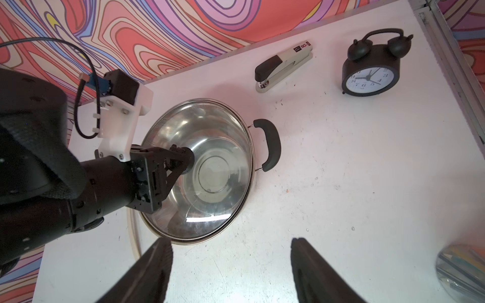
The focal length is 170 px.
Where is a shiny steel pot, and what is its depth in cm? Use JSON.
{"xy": [201, 125], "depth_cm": 40.8}
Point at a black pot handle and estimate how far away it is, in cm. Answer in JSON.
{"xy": [270, 130], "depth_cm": 28.9}
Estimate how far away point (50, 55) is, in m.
0.538
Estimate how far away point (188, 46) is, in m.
0.533
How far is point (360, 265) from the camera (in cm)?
29.5
